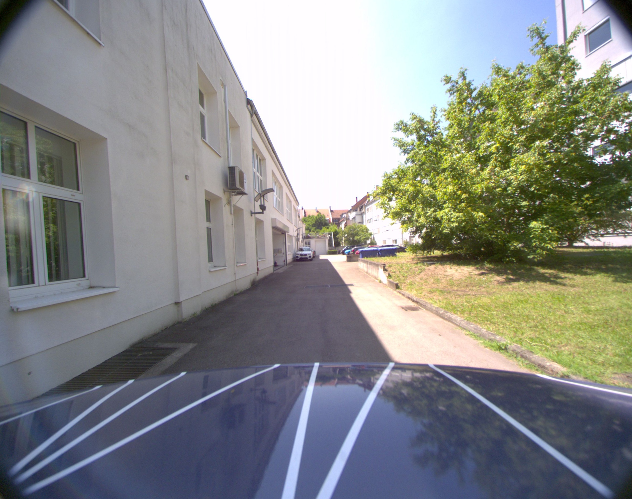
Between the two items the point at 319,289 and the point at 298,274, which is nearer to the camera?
the point at 319,289

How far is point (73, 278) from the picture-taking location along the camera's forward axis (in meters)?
3.37

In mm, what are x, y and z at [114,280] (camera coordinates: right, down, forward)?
(-3121, 441, 3411)

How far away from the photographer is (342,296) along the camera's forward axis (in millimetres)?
7859

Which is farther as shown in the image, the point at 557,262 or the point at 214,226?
the point at 557,262

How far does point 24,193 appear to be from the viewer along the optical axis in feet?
8.86

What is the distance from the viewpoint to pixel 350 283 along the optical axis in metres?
10.5

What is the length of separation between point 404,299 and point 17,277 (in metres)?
7.57

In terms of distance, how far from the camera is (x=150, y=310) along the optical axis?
13.5 ft

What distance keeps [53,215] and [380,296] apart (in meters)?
7.90

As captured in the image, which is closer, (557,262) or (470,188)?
(470,188)

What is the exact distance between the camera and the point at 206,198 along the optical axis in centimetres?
653

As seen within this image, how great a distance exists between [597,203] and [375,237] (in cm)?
5041

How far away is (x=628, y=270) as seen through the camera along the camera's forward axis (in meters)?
6.19

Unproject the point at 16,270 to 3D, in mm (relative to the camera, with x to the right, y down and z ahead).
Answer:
(-3518, 217, 2600)

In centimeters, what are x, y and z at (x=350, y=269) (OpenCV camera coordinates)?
(241, 125, 1630)

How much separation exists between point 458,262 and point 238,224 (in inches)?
385

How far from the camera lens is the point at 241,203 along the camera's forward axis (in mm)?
9090

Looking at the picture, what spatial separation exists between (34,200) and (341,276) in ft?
37.0

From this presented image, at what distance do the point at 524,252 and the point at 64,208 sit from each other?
38.0 ft

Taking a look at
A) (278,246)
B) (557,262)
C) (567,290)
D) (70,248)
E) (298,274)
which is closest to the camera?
(70,248)

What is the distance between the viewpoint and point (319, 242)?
5157 centimetres

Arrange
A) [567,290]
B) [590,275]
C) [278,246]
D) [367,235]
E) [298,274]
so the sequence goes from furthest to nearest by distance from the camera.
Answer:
1. [367,235]
2. [278,246]
3. [298,274]
4. [590,275]
5. [567,290]
